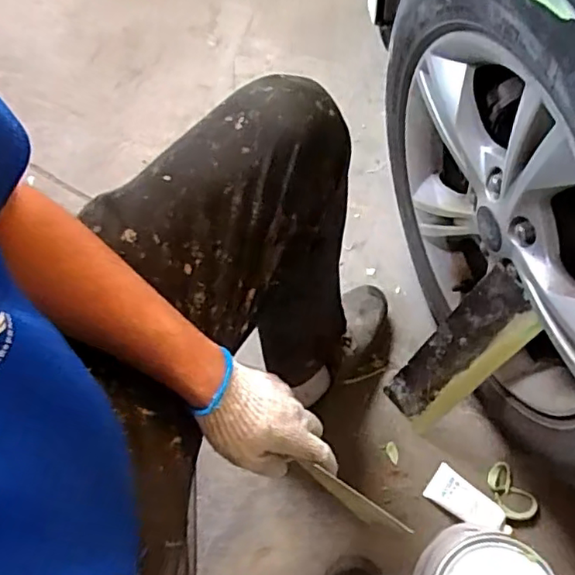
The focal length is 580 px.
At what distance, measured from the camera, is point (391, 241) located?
101.1cm

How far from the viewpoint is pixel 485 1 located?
1.610ft

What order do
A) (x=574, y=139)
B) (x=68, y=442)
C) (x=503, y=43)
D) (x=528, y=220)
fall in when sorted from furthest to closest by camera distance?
1. (x=528, y=220)
2. (x=503, y=43)
3. (x=574, y=139)
4. (x=68, y=442)

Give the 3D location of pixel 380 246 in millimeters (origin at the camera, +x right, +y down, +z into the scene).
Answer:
(164, -73, 1007)

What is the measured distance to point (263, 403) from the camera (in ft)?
1.711

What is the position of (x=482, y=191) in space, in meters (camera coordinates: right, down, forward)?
(0.229, -0.113, 0.663)

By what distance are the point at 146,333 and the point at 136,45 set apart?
3.089ft

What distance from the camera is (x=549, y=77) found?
43.6 centimetres

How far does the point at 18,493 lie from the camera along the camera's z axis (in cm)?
29.6

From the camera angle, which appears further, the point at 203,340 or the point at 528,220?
the point at 528,220

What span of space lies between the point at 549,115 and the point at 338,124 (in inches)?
7.51

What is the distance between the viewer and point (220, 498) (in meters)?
0.863

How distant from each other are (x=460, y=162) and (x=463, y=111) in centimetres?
6.0

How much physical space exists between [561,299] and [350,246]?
0.493 meters

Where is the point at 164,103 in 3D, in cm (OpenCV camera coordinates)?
(-23.9, -36.3, 116.2)

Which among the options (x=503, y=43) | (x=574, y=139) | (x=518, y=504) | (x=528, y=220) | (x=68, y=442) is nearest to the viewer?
(x=68, y=442)

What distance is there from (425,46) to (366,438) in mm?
552

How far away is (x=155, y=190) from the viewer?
0.530 metres

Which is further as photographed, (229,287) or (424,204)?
(424,204)

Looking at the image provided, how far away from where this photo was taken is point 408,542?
80.1 cm

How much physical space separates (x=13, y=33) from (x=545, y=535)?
4.383ft

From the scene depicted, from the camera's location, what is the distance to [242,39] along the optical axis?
118.1cm
